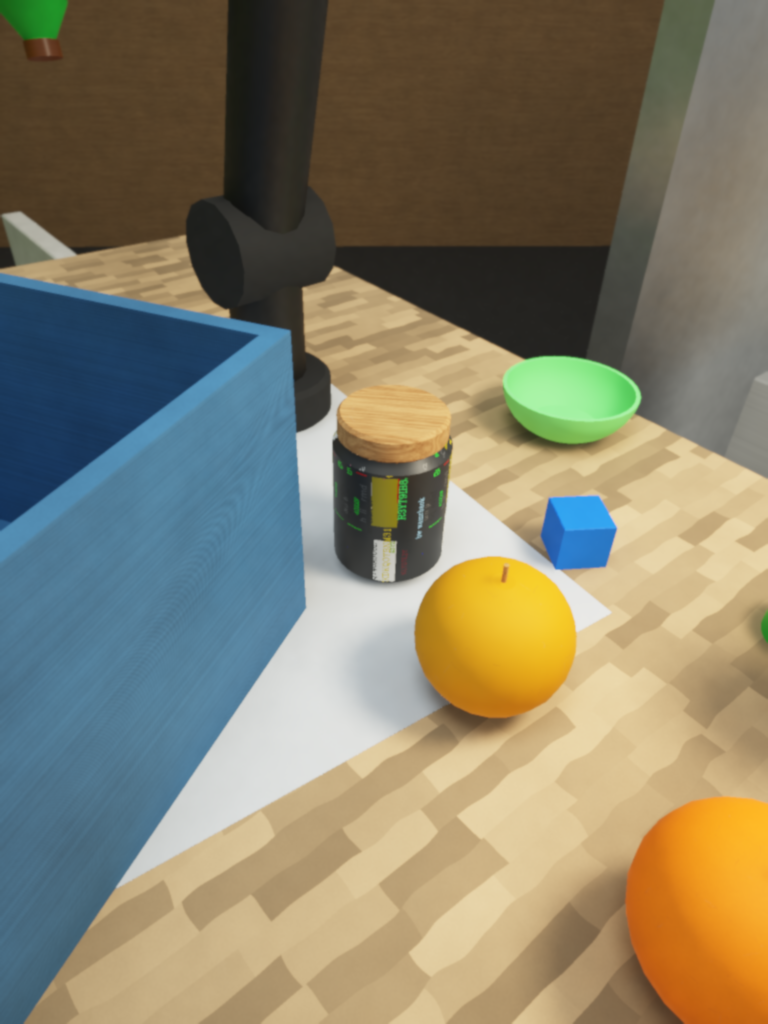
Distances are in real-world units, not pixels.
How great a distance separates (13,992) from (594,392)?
53.4 centimetres

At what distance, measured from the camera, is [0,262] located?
2.818 metres

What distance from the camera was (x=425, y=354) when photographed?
678 mm

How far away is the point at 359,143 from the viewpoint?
284.7 centimetres

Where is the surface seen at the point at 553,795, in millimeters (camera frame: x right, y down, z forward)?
(77, 129, 322)

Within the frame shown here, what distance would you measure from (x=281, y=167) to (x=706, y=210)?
781 millimetres

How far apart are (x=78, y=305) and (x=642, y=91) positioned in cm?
318.0

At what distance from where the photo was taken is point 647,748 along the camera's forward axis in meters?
0.343

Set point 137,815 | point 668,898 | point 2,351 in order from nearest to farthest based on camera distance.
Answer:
point 668,898 → point 137,815 → point 2,351

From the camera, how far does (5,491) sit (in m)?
0.440

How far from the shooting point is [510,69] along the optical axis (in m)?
2.737

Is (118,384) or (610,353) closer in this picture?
(118,384)

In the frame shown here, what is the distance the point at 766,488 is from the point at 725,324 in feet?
2.669

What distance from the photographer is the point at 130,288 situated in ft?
2.593

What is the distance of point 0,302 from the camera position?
0.348 meters

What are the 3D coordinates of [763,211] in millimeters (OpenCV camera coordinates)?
(587, -465, 1095)

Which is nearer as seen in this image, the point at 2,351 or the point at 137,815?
the point at 137,815
